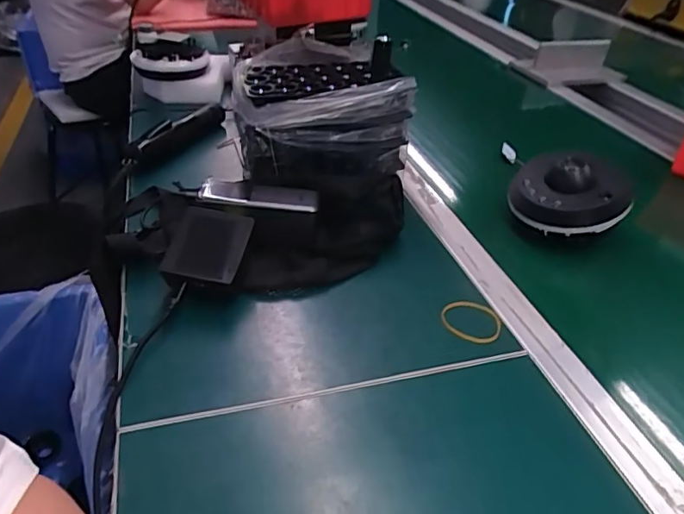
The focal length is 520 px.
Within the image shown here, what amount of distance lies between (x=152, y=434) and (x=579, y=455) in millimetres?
322

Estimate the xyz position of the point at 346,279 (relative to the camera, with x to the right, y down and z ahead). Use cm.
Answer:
(0.5, 2.4, 54.1)

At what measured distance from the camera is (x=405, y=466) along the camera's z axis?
0.377 metres

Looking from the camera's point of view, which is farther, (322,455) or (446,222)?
(446,222)

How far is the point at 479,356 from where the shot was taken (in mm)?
464

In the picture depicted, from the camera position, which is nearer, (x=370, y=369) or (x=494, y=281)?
(x=370, y=369)

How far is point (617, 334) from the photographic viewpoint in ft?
3.198

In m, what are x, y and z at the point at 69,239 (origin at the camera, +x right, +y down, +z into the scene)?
(-0.537, -0.035, 1.002)

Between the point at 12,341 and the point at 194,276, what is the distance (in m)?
0.421

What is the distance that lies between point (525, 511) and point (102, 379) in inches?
18.79

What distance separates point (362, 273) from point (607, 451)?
269 millimetres

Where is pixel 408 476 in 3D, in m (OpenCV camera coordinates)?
(0.048, 0.158, 0.371)

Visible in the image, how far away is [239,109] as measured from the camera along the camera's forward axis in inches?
23.86

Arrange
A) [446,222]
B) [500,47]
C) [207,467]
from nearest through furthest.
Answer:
1. [207,467]
2. [446,222]
3. [500,47]

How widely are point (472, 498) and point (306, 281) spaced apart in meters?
0.254

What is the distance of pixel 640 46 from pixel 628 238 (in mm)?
776

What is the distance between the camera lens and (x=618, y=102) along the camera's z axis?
3.559ft

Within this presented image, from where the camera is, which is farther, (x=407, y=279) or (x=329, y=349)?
(x=407, y=279)

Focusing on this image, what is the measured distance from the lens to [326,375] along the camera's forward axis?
0.432m

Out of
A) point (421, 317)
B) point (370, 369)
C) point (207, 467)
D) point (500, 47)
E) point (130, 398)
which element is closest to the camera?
point (207, 467)

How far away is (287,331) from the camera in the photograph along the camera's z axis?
47.2cm

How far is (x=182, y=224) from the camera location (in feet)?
1.669

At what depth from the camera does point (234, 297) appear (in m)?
0.510
